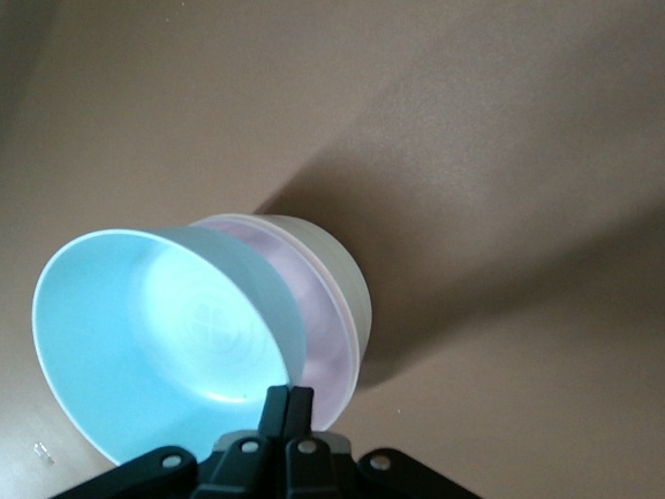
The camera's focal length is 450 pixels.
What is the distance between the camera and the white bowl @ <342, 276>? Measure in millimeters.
206 millimeters
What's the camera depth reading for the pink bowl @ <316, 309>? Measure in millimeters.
207 millimeters
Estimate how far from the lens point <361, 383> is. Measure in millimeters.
259 millimeters
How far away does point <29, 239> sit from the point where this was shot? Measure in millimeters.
374 millimeters
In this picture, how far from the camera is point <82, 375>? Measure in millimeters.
190 millimeters
